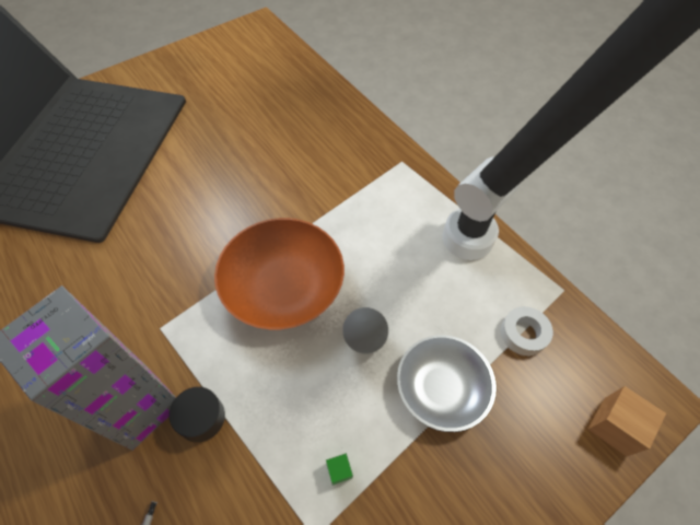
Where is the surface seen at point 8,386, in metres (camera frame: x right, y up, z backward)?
(-0.412, -0.150, -0.575)

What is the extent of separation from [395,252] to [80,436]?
1.479 ft

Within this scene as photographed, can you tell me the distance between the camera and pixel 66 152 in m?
0.758

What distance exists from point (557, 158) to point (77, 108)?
1542mm

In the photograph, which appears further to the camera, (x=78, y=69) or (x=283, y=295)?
(x=78, y=69)

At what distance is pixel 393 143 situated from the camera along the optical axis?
0.793 metres

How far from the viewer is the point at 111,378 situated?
0.426 meters

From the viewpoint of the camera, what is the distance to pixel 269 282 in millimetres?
646

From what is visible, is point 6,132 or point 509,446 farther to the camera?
point 6,132

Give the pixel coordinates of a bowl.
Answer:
[446,383]

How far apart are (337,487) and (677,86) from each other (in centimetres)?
220.2

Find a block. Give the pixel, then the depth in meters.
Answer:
(339, 468), 0.507 meters

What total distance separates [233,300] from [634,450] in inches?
19.53

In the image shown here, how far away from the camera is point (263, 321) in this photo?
603mm

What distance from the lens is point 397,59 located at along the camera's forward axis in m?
2.032

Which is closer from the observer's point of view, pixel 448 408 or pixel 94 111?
pixel 448 408

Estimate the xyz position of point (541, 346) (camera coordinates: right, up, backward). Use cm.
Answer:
(23.6, -10.3, -58.7)

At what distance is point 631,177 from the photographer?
1.696 meters

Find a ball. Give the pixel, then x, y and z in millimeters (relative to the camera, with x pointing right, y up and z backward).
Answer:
(365, 330), at (19, -80, -557)

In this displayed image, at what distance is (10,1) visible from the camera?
222.7 cm
